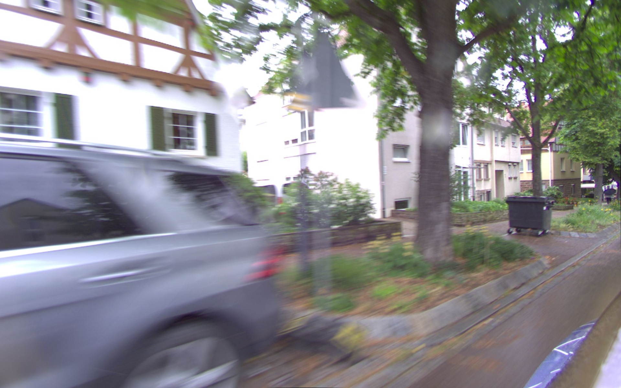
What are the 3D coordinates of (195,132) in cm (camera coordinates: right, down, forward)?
(-351, -177, 1016)

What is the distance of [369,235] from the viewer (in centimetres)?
942

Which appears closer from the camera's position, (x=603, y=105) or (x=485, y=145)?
(x=603, y=105)

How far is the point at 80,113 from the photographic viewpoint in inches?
310

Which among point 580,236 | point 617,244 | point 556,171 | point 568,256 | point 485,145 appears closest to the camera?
point 568,256

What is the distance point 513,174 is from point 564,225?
20.1 metres

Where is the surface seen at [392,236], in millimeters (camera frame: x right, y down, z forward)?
(2698, 1401, 10070)

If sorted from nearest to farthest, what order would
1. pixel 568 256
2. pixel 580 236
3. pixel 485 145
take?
1. pixel 568 256
2. pixel 580 236
3. pixel 485 145

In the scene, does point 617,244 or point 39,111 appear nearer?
point 39,111

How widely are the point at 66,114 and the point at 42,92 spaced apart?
0.66 meters

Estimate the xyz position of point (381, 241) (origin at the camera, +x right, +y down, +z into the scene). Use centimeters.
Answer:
(215, 142, 925)

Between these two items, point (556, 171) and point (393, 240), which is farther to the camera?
point (556, 171)

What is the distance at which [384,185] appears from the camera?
1543 cm

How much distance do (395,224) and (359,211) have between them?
4.46 feet

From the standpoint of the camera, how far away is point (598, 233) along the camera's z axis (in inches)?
420

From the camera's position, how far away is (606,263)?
6751 millimetres

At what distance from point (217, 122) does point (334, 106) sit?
808 cm

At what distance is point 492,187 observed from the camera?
80.6ft

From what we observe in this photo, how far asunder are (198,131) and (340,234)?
540 centimetres

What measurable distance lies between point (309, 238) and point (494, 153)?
2263 centimetres

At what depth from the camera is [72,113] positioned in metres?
7.72

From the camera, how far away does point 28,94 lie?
7342 mm

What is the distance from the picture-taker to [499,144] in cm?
2585
